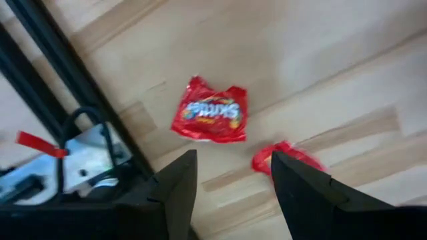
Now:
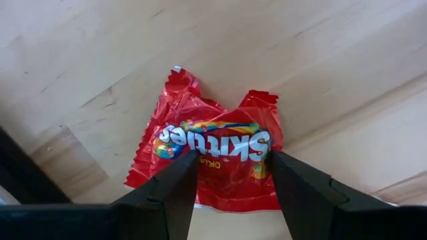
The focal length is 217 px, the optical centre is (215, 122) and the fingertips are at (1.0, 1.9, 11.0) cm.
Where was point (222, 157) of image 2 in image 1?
[215, 116]
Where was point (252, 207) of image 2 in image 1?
[229, 141]
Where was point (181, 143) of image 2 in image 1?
[196, 110]
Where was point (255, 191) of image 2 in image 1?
[231, 134]
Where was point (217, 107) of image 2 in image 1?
[215, 92]
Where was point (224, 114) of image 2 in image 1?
[218, 95]
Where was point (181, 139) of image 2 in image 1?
[196, 108]
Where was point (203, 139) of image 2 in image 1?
[207, 106]
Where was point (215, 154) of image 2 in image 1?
[212, 114]
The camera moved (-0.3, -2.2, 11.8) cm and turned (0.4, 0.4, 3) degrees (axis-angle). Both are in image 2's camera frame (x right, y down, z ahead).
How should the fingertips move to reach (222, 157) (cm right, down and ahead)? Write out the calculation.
In image 1: (215, 116)
Lens distortion: small
With the camera's turn undone = (215, 116) rotated by (-0.4, -0.4, -3) degrees = (213, 118)
Shift in y = 118 − 157 = -39 px
Pixels from centre = 118 − 122 = -4 px
Depth = (focal length × move down − pixels from centre × move ahead) ÷ shift = (217 × (-2.2) − (-4) × 11.8) ÷ (-39) = (-477.4 − (-47.2)) ÷ (-39) = -430.2 ÷ (-39) = 11.0 cm
Right of the camera = (x − centre x) × depth ÷ focal length = (222 − 215) × 11.0 ÷ 217 = 0.4 cm
Down from the camera = (y − centre y) × depth ÷ focal length = (157 − 122) × 11.0 ÷ 217 = 1.8 cm
From the fingertips = (right, down, depth) − fingertips = (0.4, 1.8, 11.0) − (1.0, 1.9, 11.0) = (-0.6, -0.1, 0.0) cm
Would closing now pinch that exact spot? yes
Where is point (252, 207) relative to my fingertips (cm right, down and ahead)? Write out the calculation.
In image 1: (229, 141)
Lens distortion: small
With the camera's turn undone = (229, 141) rotated by (-0.4, -0.4, -3) degrees = (229, 142)
Shift in y = 142 − 207 = -65 px
Pixels from centre = 142 − 122 = 20 px
Depth = (focal length × move down − pixels from centre × move ahead) ÷ shift = (217 × (-2.2) − 20 × 11.8) ÷ (-65) = (-477.4 − 236) ÷ (-65) = -713.4 ÷ (-65) = 11.0 cm
Right of the camera = (x − centre x) × depth ÷ focal length = (252 − 215) × 11.0 ÷ 217 = 1.9 cm
Down from the camera = (y − centre y) × depth ÷ focal length = (207 − 122) × 11.0 ÷ 217 = 4.3 cm
From the fingertips = (right, down, depth) − fingertips = (1.9, 4.3, 11.0) − (1.0, 1.9, 11.0) = (0.9, 2.4, 0.0) cm
Would closing now pinch that exact spot? no
